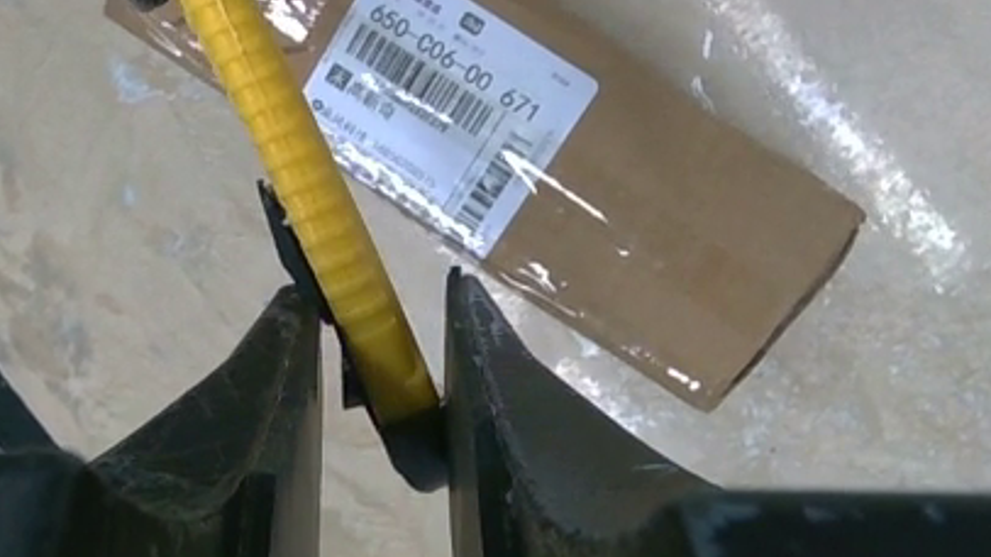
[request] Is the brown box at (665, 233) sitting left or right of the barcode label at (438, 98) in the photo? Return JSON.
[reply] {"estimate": "right"}
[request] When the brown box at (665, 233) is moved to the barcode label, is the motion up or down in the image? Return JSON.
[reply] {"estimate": "up"}
